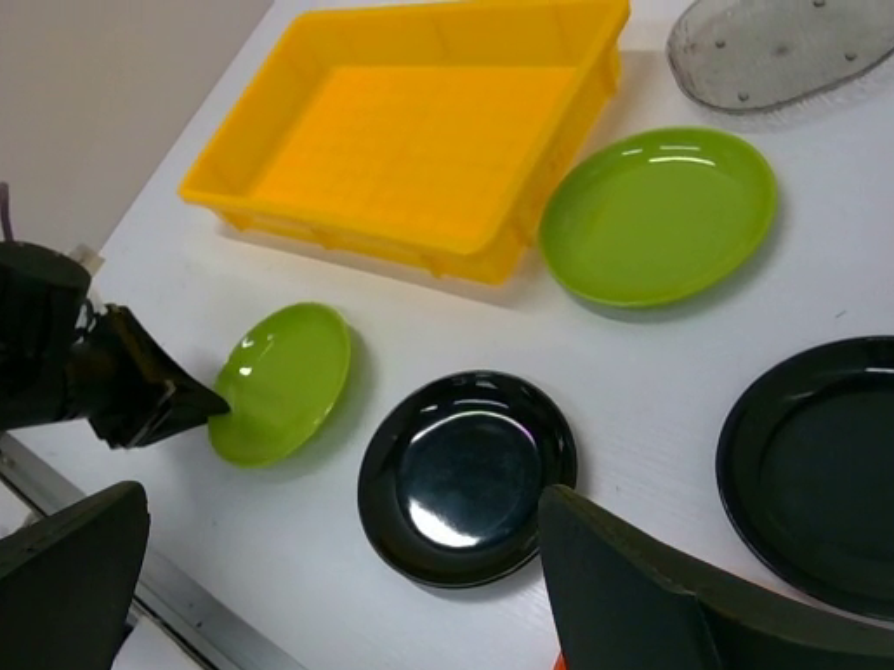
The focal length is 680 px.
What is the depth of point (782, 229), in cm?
42.9
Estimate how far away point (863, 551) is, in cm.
33.3
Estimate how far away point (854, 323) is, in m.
0.385
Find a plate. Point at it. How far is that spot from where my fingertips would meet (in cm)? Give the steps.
Where the fingertips would meet: at (339, 499), depth ~ 14.9 cm
Plate: at (287, 382), depth ~ 57.2 cm
Ahead = object depth - fingertip depth = 57.2 - 14.9 = 42.3 cm
Right of the fingertips ~ -6.0 cm
Down from the fingertips ~ -4.3 cm
Straight-line distance = sqrt(ahead**2 + right**2 + down**2) = sqrt(42.3**2 + (-6.0)**2 + (-4.3)**2) = 42.9 cm
